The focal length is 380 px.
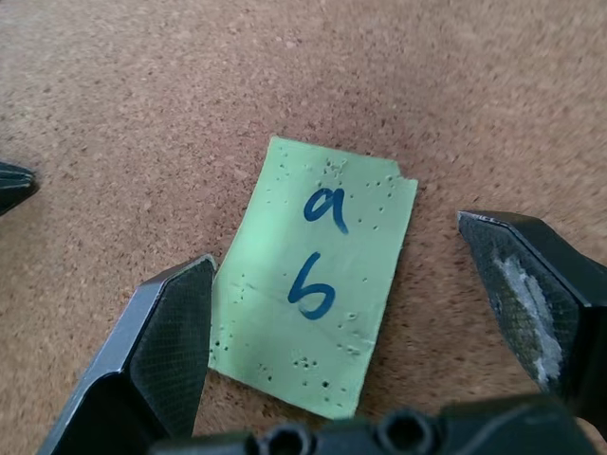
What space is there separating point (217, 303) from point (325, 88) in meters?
0.090

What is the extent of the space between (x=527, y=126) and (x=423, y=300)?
68mm

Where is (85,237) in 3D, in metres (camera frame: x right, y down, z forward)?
(-0.081, 0.003, 0.139)

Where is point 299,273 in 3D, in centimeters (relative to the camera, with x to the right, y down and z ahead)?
(0.0, 1.4, 11.5)

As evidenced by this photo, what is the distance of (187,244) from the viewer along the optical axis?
12.9 cm

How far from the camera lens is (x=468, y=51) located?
137mm

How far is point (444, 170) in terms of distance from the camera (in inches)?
4.71

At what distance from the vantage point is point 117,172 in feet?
0.488

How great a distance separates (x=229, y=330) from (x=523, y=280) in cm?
7.9

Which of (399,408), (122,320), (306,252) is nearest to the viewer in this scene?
(122,320)

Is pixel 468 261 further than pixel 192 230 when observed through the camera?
No

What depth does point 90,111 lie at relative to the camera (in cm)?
16.7

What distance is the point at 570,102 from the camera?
0.393ft

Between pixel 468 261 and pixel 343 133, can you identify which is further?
pixel 343 133

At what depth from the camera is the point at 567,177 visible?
0.110 m

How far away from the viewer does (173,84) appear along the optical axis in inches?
6.40

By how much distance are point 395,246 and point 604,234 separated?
57mm
